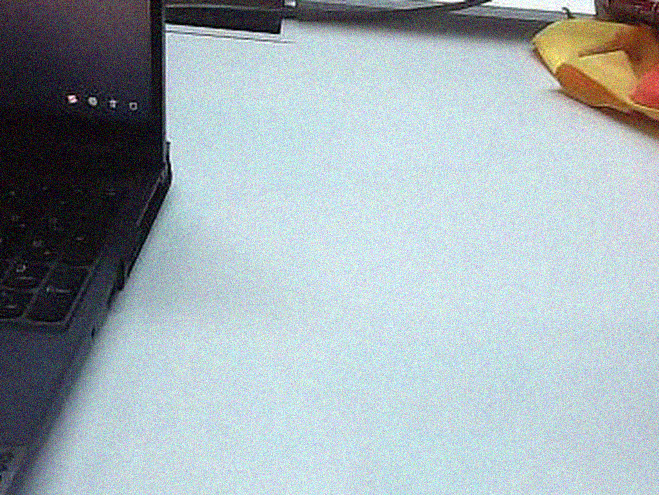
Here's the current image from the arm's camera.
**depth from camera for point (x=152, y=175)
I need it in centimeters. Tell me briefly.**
About 41.3 centimetres from the camera.

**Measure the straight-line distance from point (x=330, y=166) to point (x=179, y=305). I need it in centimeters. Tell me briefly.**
~16.2 centimetres

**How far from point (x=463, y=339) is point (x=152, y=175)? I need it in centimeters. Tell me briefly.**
Roughly 17.5 centimetres.

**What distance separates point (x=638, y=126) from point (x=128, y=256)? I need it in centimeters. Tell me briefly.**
39.0 centimetres

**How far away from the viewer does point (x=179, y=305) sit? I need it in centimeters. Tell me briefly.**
Approximately 35.8 centimetres.

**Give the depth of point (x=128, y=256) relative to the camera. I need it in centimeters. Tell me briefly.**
It's 36.0 centimetres away.

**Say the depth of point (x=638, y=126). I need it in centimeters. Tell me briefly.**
Maybe 58.1 centimetres.

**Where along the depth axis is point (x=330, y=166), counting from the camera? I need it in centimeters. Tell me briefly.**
48.7 centimetres, roughly.

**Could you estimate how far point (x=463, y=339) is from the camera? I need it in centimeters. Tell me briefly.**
Looks like 35.5 centimetres.

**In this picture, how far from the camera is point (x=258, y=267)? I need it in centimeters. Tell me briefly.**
Depth: 38.8 centimetres.

